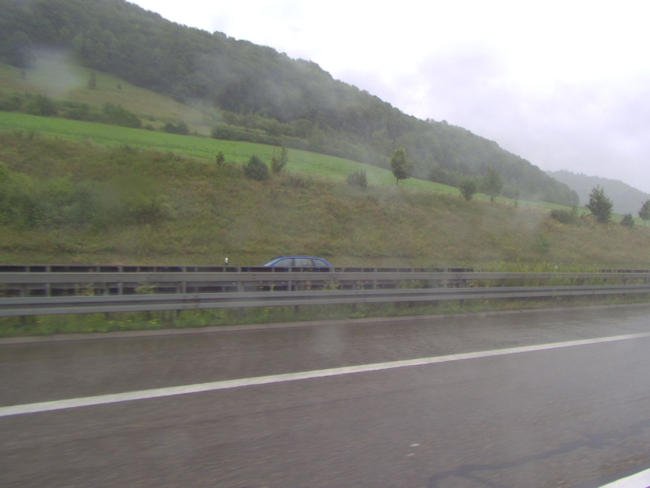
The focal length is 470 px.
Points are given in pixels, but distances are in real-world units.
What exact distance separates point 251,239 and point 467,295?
77.1 feet

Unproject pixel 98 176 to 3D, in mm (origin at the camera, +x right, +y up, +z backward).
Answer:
(-17658, 5082, -38838)

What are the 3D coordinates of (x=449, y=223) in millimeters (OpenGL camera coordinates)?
(13304, 2125, -48971)

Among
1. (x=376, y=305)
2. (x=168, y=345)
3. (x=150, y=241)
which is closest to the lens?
(x=168, y=345)

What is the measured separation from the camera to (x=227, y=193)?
42.2 m

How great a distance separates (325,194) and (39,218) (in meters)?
24.5

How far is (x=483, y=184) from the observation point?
62710mm

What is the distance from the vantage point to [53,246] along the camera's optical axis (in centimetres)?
2900

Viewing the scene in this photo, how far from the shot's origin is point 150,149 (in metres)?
45.1

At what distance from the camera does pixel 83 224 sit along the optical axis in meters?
31.7

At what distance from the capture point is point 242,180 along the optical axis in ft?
147

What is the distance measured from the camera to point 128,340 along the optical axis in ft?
31.3

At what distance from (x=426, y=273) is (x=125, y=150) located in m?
38.3

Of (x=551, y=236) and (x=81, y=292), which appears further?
(x=551, y=236)

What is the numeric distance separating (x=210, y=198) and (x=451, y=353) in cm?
3559

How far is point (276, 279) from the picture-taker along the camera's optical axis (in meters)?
12.9

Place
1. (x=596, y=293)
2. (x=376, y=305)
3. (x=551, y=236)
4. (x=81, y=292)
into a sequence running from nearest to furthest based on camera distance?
(x=81, y=292) → (x=376, y=305) → (x=596, y=293) → (x=551, y=236)

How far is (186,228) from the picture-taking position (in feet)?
111

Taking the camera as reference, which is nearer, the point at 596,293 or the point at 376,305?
the point at 376,305

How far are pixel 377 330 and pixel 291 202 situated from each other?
32.9 m

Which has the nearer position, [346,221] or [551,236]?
[346,221]

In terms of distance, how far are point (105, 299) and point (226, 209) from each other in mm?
30182

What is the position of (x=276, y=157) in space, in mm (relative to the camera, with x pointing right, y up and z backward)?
(-5098, 8833, -50776)
